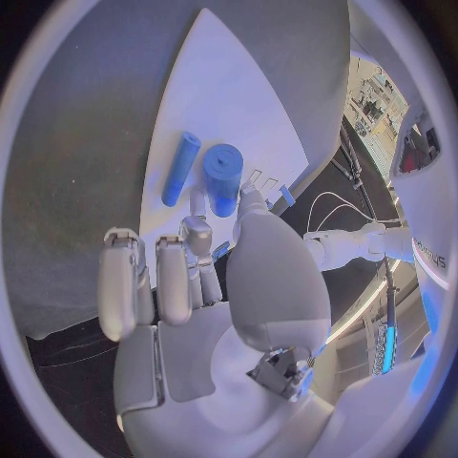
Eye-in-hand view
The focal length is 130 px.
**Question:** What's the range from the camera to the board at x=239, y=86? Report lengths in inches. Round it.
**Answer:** roughly 3 in

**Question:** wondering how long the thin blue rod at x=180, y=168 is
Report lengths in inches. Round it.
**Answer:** roughly 2 in

